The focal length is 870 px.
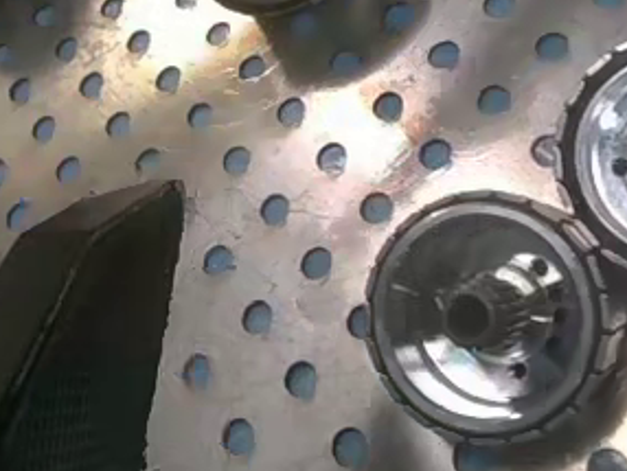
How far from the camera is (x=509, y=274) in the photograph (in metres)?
0.130

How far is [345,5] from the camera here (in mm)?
172

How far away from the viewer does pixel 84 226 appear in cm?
8.6

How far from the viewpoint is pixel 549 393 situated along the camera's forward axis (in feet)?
0.407

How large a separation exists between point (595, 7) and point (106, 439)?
113 mm

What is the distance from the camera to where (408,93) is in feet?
0.523

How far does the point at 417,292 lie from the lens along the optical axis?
13.6 cm

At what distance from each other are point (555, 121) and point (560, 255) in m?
0.030

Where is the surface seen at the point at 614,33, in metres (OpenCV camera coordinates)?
(0.053, -0.035, 0.145)

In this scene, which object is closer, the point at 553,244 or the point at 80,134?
the point at 553,244

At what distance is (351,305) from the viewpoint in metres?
0.152

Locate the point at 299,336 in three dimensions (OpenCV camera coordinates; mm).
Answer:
(-2, 17, 154)

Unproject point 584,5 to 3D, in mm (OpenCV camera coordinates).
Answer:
(49, -42, 149)

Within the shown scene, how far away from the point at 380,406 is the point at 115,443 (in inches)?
2.74

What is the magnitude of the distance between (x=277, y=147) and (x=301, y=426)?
0.174 ft

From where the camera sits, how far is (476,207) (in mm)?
133

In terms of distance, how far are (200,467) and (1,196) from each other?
81mm

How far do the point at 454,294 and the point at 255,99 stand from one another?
0.066m

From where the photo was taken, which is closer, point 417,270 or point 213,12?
point 417,270

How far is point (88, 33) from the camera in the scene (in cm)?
20.0
